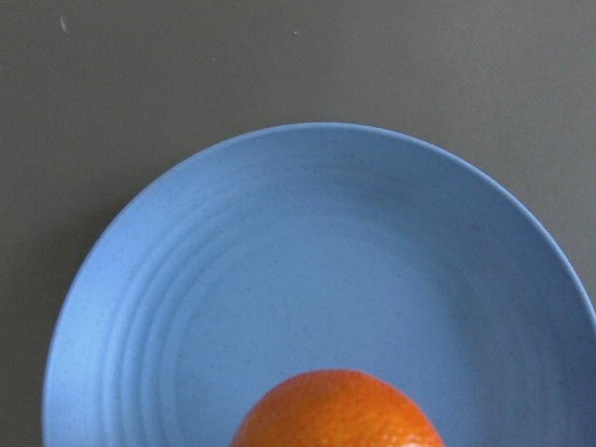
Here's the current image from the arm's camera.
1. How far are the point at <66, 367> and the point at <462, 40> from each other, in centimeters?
24.4
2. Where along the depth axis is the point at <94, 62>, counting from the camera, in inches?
9.4
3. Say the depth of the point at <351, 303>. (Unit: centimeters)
21.1
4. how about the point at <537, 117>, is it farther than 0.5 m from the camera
no
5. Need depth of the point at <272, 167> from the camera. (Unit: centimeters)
20.5
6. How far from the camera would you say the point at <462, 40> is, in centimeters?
23.5
